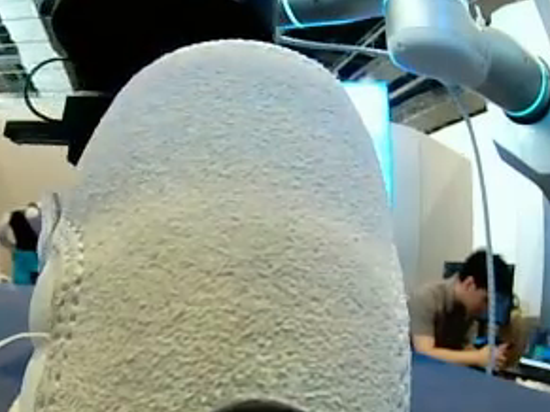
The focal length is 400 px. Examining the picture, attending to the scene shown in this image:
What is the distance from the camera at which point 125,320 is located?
6.0 centimetres

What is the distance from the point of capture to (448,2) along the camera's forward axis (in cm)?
44.6

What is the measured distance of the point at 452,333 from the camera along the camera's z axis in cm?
165.2

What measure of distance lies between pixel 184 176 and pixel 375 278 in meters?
0.041

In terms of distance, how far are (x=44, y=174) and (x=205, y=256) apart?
101.86 inches

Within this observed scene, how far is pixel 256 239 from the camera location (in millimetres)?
69

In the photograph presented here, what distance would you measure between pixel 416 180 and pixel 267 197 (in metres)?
2.701

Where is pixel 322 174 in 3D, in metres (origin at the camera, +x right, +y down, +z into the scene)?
(0.010, -0.006, 0.080)

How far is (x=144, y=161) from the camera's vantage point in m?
0.072

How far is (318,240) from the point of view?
0.237 ft

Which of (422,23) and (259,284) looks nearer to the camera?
(259,284)

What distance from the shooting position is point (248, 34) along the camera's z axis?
105mm

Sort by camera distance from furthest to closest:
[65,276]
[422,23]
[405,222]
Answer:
[405,222]
[422,23]
[65,276]

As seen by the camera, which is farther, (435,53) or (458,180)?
(458,180)

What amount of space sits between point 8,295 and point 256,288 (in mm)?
855

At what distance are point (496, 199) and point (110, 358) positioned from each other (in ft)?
12.036

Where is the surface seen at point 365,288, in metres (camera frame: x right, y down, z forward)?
(0.017, 0.015, 0.073)

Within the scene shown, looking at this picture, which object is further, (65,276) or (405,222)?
(405,222)

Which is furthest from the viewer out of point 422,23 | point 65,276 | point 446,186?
point 446,186

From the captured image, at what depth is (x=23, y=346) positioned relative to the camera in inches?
12.49

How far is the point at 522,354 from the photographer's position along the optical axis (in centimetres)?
184.3

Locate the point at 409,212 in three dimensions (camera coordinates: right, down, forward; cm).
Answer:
(86.8, 1.3, 248.8)
